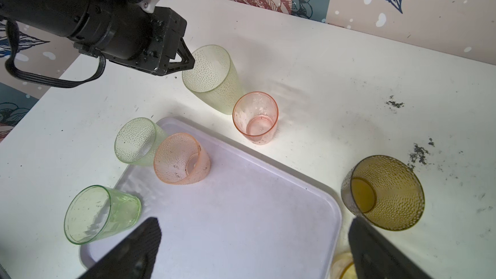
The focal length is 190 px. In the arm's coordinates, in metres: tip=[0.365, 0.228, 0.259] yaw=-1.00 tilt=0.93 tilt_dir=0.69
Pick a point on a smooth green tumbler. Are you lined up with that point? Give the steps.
Smooth green tumbler: pixel (96, 206)
Where the gripper would land if it went straight down: (278, 220)
Error right in the image ~ -0.307 m
Error up in the image ~ 0.021 m
Image right, in the arm's axes = (cos(yaw), sin(yaw)) = (cos(-1.00), sin(-1.00)) = (0.540, -0.841)
Image up, in the arm's axes = (-sin(yaw), cos(yaw)) = (0.841, 0.540)
Move = error right * image right + error up * image up = -0.307 * (0.540, -0.841) + 0.021 * (0.841, 0.540) = (-0.148, 0.270) m
Goal = tip + move = (0.365, 0.228) + (-0.148, 0.270) = (0.217, 0.498) m
Length of the move = sqrt((-0.148)**2 + 0.270**2) = 0.308 m
Lined up (within 0.02 m)? 0.308 >= 0.02, so no
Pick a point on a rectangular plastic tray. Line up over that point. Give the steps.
Rectangular plastic tray: pixel (250, 225)
Where the gripper would land if it went straight down: (278, 220)
Error right in the image ~ -0.045 m
Error up in the image ~ -0.008 m
Image right, in the arm's axes = (cos(yaw), sin(yaw)) = (cos(-1.00), sin(-1.00)) = (0.540, -0.841)
Image up, in the arm's axes = (-sin(yaw), cos(yaw)) = (0.841, 0.540)
Move = error right * image right + error up * image up = -0.045 * (0.540, -0.841) + (-0.008) * (0.841, 0.540) = (-0.031, 0.034) m
Goal = tip + move = (0.365, 0.228) + (-0.031, 0.034) = (0.334, 0.262) m
Length of the move = sqrt((-0.031)**2 + 0.034**2) = 0.046 m
Already lined up (within 0.02 m)? 0.046 >= 0.02, so no
